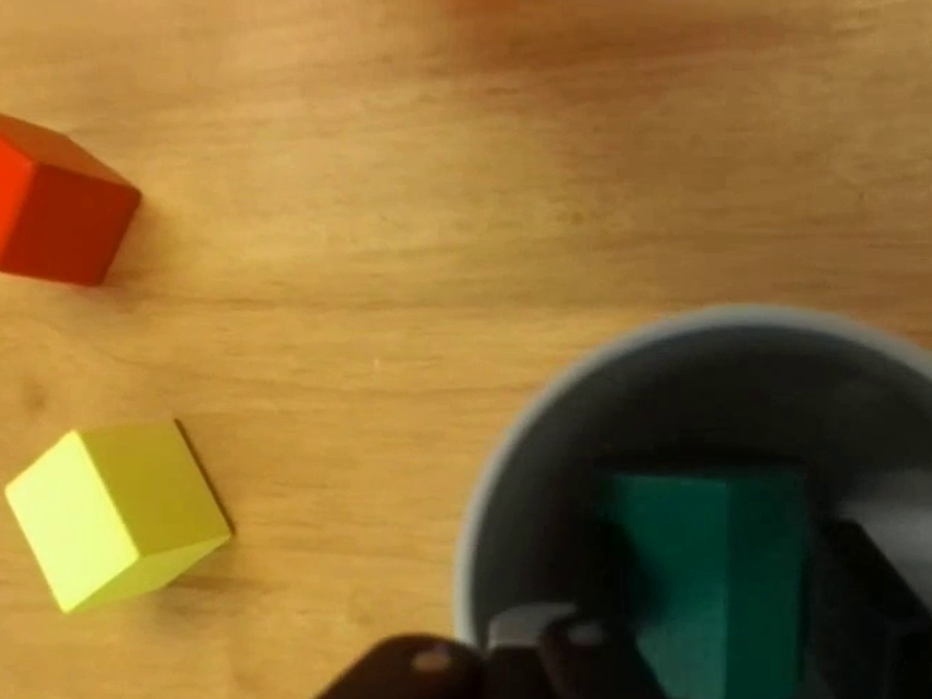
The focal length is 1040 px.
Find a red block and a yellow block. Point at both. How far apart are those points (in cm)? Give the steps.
Red block: pixel (24, 194), depth ≈ 23.2 cm
Yellow block: pixel (120, 517), depth ≈ 23.1 cm
Gap in the image plane ≈ 7.6 cm
Depth gap = 23.2 - 23.1 = 0.1 cm
Total distance = √(gap in the image plane² + depth gap²) = √(7.6² + 0.1²) = 7.6 cm
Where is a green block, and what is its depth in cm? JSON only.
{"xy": [705, 581], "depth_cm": 15.6}
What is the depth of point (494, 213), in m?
0.223
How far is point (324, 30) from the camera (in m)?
0.237
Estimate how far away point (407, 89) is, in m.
0.229
